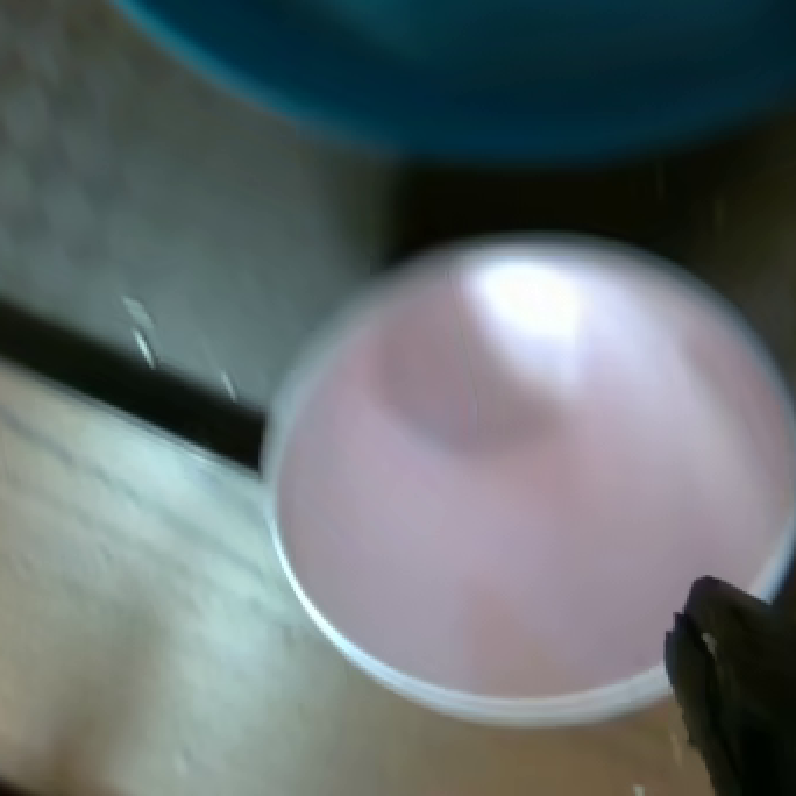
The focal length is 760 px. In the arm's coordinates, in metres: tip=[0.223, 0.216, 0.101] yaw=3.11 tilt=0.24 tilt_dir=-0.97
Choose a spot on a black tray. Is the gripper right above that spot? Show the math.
Black tray: pixel (180, 229)
Spot straight below the gripper: (313, 549)
Error right in the picture ≈ -0.045 m
Error up in the picture ≈ 0.047 m
Picture right, in the arm's axes = (cos(yaw), sin(yaw)) = (cos(3.11), sin(3.11)) = (-1.000, 0.032)
Picture up, in the arm's axes = (-sin(yaw), cos(yaw)) = (-0.032, -1.000)
Move = error right * picture right + error up * picture up = -0.045 * (-1.000, 0.032) + 0.047 * (-0.032, -1.000) = (0.043, -0.048) m
Target = tip + move = (0.223, 0.216) + (0.043, -0.048) = (0.266, 0.168) m
Distance to move = sqrt(0.043^2 + (-0.048)^2) = 0.064 m
Lined up (within 0.02 m)? 0.064 >= 0.02, so no
